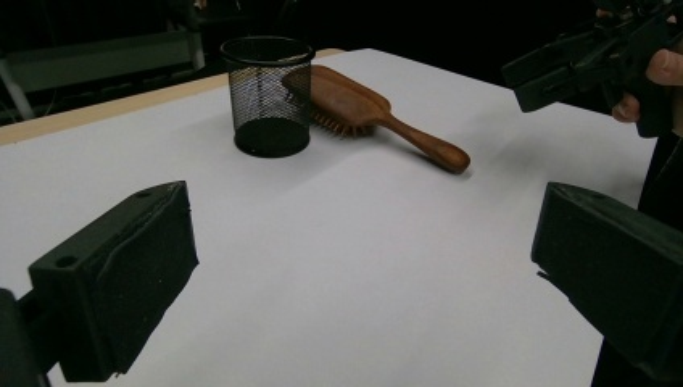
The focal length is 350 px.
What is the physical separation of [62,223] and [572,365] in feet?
1.206

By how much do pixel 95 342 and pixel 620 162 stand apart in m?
0.520

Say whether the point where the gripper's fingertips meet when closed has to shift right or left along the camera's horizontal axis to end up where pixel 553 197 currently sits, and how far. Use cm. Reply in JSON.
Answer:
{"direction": "right", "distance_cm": 4.2}

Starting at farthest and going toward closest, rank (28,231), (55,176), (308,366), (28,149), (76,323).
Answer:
(28,149) > (55,176) > (28,231) > (308,366) > (76,323)

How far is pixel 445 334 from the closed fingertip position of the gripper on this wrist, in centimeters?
14.7

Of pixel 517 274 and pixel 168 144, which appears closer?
pixel 517 274

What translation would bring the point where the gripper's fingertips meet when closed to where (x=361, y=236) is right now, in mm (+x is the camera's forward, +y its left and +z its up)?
(170, -6, -32)

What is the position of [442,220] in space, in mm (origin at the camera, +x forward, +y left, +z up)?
(305, -88, -23)

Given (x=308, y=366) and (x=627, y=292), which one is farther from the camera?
(x=308, y=366)

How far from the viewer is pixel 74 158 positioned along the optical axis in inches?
13.24

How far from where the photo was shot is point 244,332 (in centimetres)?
20.8

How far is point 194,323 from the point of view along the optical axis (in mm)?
211

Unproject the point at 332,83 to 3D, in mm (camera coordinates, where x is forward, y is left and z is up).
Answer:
(410, 10, 129)

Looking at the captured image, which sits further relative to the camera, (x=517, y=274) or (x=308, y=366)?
(x=517, y=274)

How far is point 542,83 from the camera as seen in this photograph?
28.8cm

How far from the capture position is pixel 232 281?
0.238 metres

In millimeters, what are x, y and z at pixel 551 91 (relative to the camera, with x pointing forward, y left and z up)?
(289, -175, 85)

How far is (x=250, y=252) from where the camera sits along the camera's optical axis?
0.259 m

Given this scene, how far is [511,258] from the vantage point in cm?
27.4

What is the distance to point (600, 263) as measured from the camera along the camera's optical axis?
0.245 ft

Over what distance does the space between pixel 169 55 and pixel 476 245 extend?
180.2cm

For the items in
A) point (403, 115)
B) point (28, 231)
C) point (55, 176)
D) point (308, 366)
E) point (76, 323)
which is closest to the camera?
point (76, 323)

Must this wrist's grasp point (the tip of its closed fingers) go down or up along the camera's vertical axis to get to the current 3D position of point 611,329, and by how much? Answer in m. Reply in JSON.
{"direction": "down", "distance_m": 0.027}

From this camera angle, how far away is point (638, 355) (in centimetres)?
6.7

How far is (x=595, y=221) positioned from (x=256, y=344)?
0.605 ft

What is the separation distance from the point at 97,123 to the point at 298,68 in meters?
0.253

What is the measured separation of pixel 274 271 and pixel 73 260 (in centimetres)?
19.4
